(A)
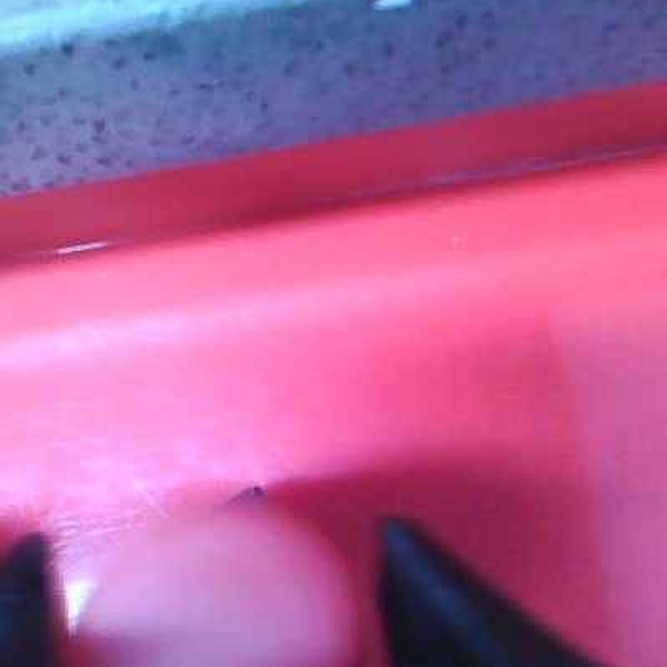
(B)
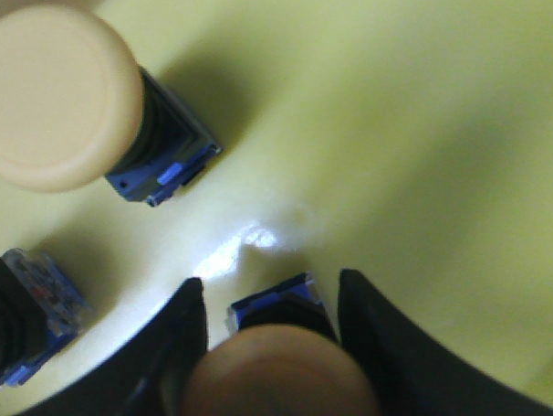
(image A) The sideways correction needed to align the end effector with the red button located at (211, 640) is 2 mm left.
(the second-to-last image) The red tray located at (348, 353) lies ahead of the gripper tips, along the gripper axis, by 65 mm.
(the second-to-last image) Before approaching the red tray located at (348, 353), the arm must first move 28 mm right and 12 mm up.
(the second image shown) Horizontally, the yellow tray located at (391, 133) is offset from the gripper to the right.
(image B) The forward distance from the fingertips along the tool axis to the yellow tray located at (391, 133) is 64 mm.
